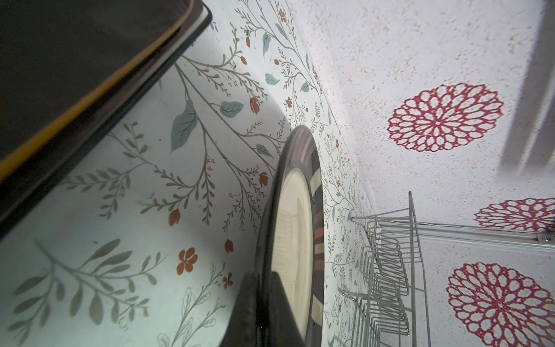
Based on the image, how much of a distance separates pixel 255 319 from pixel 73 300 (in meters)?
0.094

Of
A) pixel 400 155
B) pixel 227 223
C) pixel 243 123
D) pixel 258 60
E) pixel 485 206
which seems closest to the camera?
pixel 227 223

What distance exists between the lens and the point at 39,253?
87 millimetres

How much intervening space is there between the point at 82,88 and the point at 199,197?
0.098 m

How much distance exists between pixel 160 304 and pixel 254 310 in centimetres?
8.8

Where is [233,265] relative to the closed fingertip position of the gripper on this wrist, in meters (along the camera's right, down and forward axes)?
(-0.024, 0.026, 0.078)

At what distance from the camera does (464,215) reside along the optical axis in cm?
58.8

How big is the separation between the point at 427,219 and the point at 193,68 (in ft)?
2.774

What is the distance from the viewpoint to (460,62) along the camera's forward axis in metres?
0.309

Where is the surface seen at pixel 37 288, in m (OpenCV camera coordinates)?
(-0.099, 0.048, 0.086)

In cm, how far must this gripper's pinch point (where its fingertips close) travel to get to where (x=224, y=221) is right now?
8.0

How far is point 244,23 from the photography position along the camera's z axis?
20.3 cm

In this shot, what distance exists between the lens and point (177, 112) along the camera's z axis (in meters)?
0.141

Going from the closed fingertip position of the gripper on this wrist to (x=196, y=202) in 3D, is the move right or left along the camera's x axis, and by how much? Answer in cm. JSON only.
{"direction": "left", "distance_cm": 4.8}

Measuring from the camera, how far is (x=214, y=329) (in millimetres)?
153

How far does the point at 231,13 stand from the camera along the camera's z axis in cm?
19.0

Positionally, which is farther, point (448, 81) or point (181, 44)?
point (448, 81)

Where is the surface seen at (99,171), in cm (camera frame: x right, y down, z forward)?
(-8.7, 0.0, 10.5)

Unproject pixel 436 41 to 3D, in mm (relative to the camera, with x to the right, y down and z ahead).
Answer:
(269, -188, 298)

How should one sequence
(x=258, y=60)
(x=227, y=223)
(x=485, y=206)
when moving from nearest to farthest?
(x=227, y=223)
(x=258, y=60)
(x=485, y=206)

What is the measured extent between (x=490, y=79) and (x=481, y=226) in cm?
51.9

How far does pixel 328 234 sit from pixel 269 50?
28.3cm

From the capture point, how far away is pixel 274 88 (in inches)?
9.36

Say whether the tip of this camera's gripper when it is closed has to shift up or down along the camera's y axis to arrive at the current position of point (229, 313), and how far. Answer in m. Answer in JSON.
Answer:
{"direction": "down", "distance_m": 0.062}

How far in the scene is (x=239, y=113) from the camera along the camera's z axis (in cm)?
18.9

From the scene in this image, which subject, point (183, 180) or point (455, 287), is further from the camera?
point (455, 287)

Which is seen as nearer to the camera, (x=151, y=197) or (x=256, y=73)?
(x=151, y=197)
